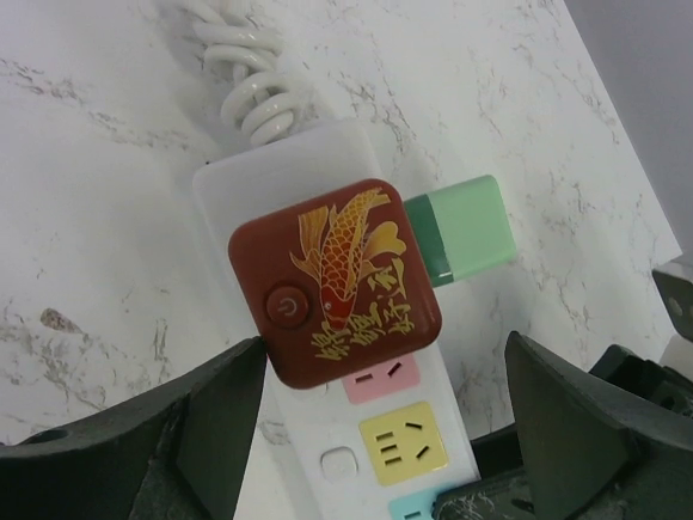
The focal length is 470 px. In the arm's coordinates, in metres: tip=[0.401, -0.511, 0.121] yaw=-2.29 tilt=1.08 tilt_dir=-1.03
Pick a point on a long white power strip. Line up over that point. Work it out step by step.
Long white power strip: pixel (378, 436)
Where the gripper would land: (384, 347)
Offset right in the picture ~ 0.031 m
Offset up in the picture ~ -0.040 m
Picture right, in the arm's axes = (cos(yaw), sin(yaw)) = (cos(-2.29), sin(-2.29)) = (-0.659, -0.752)
Picture up, in the arm's axes = (-sin(yaw), cos(yaw)) = (0.752, -0.659)
Move = offset right * picture right + offset up * picture up = 0.031 * (-0.659, -0.752) + (-0.040) * (0.752, -0.659) = (-0.051, 0.003) m
Target = tip + move = (0.401, -0.511) + (-0.051, 0.003) = (0.350, -0.508) m
Length of the move = sqrt((-0.051)**2 + 0.003**2) = 0.051 m
Already lined up (within 0.02 m)? 0.051 >= 0.02, so no
